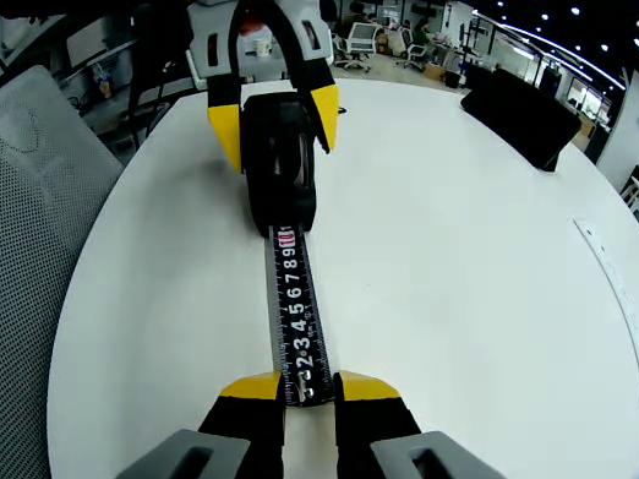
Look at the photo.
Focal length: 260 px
open gripper how much for the tape measure at 301,343?
Around 22 millimetres, I'd say.
camera to the tape measure at 301,343 distance pls
Estimated at 127 millimetres.
